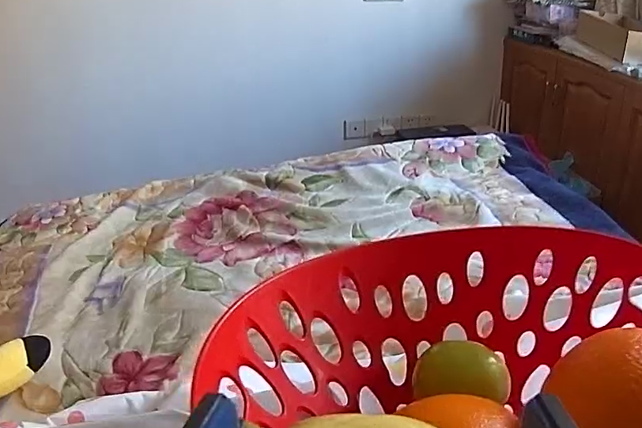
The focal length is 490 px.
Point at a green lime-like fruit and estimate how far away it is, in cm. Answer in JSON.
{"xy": [450, 369], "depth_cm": 25.0}
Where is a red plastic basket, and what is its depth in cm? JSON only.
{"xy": [336, 333], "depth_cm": 26.0}
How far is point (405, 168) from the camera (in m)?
1.23
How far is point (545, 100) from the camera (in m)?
1.85
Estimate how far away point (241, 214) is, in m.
1.04
